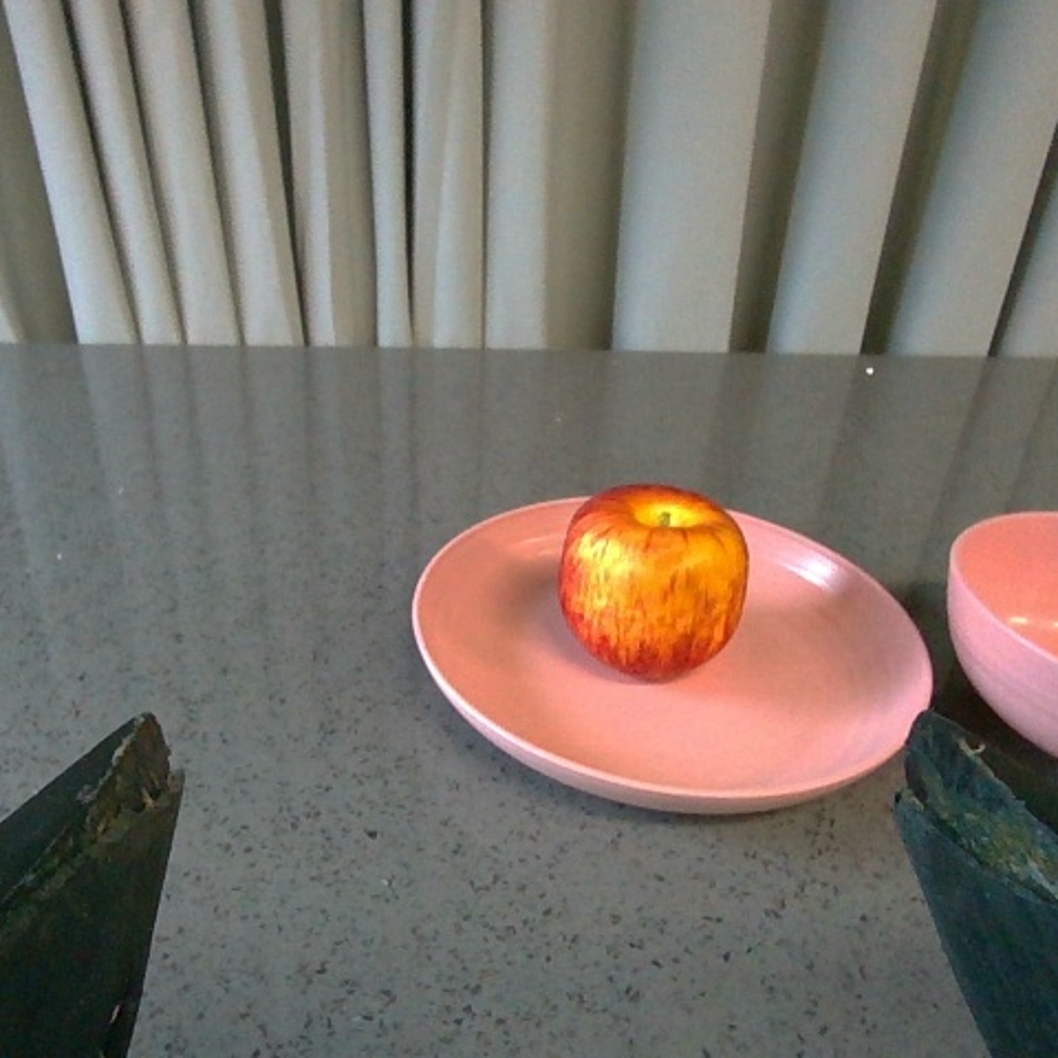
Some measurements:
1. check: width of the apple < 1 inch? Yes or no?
No
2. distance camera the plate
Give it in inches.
About 12.5 inches.
